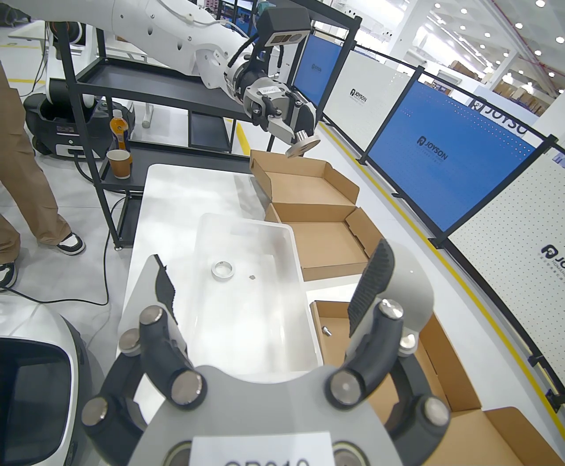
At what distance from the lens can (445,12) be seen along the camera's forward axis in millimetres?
2603

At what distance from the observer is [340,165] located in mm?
2229

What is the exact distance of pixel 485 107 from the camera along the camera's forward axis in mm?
1509

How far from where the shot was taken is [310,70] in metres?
3.216

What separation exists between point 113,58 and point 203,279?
910mm

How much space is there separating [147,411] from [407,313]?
0.356 m

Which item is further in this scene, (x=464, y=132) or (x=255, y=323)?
(x=464, y=132)

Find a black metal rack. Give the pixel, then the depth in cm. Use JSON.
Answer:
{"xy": [145, 88], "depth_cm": 64.4}

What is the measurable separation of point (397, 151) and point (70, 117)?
2718 mm

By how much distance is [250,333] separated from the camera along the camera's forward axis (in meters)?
0.382

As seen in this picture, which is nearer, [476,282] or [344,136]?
[476,282]

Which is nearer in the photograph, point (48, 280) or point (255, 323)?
point (255, 323)

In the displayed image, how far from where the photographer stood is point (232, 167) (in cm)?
102.7

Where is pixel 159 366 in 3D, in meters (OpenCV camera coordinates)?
(-0.034, 0.042, 0.064)

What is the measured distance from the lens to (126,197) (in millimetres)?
1050

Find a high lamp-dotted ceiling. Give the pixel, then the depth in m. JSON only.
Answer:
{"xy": [476, 27], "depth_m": 2.341}

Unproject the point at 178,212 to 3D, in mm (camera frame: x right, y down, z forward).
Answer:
(-224, -38, 516)

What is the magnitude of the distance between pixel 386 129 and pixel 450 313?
195.8cm

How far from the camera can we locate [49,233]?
820mm
